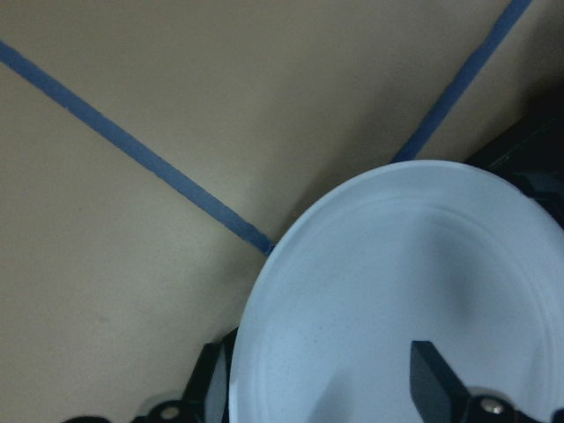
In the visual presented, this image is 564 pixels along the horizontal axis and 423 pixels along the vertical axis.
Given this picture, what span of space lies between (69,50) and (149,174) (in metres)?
0.078

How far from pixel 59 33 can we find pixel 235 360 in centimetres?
19.3

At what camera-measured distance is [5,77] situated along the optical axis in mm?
218

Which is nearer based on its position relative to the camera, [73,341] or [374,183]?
[374,183]

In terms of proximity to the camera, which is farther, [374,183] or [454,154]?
[454,154]

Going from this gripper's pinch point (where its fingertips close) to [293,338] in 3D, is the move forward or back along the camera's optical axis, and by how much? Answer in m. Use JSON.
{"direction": "forward", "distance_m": 0.035}

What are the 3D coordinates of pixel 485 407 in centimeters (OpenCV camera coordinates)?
(5.2, 5.1, 10.6)

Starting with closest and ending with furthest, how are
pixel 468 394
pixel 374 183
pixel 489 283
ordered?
pixel 468 394
pixel 374 183
pixel 489 283

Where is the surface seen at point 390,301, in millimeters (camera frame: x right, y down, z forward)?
(54, 47, 212)

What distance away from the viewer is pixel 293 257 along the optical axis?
0.186m

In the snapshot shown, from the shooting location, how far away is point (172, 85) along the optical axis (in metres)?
0.221

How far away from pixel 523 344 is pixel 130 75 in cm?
25.5

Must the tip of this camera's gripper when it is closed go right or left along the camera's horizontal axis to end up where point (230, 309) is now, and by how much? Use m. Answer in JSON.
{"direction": "left", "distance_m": 0.043}

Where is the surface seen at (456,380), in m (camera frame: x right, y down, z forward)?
(0.050, 0.050, 0.119)

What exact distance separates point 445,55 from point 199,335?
0.683 feet

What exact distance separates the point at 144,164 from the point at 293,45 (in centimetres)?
10.4

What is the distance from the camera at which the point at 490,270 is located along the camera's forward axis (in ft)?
0.695

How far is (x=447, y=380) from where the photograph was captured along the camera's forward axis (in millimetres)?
119

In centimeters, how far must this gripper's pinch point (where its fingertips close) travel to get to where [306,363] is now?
4.2

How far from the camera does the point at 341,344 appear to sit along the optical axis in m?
0.207

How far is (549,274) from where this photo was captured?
0.680 feet

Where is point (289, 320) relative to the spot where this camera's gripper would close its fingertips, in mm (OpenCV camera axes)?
(-10, -7, 33)

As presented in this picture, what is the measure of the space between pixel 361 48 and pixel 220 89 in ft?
0.264

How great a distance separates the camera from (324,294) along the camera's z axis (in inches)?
7.92

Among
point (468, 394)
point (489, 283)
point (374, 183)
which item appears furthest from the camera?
point (489, 283)

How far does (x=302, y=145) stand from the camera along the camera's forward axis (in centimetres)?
22.5

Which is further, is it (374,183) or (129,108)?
(129,108)
